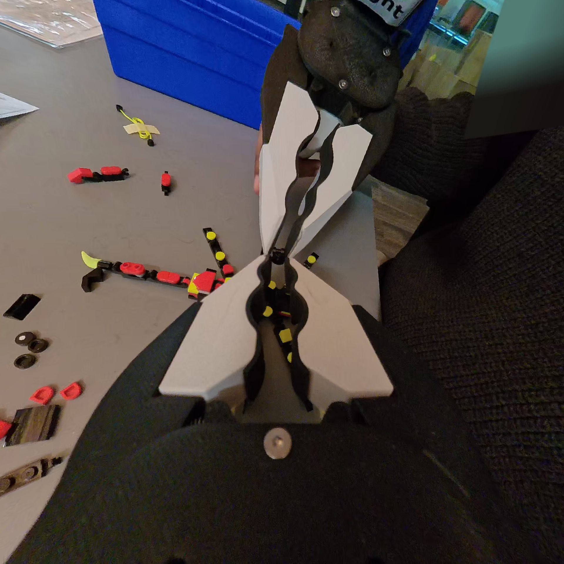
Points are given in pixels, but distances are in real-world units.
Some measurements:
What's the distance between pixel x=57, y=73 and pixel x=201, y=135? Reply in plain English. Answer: Measured in 3D, the distance from pixel x=57, y=73 to pixel x=201, y=135 is 17.2cm.
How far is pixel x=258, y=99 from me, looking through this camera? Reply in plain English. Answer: The distance between the lens and pixel x=258, y=99 is 32.9cm.
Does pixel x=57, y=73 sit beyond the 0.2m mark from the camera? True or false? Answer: true
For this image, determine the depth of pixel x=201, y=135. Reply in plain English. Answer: The range from the camera to pixel x=201, y=135 is 30.8cm.
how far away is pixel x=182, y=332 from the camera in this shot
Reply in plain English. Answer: The camera is separated from pixel x=182, y=332 by 8.2cm.
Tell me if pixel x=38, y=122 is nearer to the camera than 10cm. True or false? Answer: false
